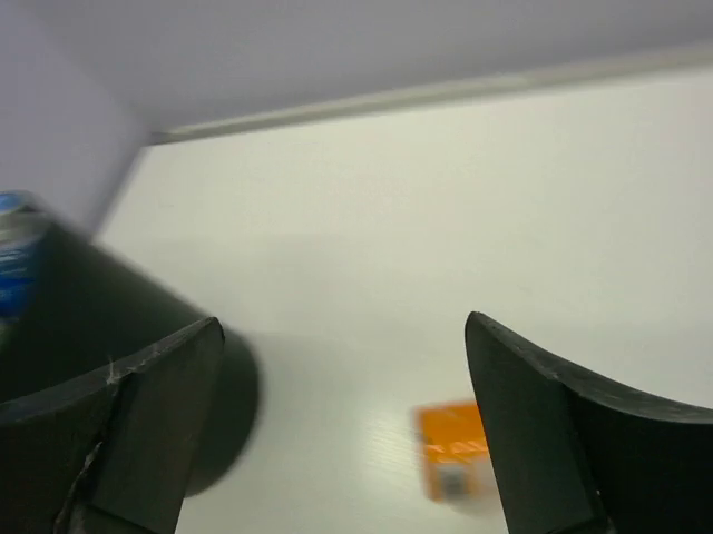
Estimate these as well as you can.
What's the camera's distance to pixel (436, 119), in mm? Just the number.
528
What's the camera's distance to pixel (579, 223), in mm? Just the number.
396
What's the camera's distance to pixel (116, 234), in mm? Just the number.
674
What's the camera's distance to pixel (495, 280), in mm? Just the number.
399
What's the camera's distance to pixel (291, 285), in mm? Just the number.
487
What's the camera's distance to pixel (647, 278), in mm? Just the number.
351
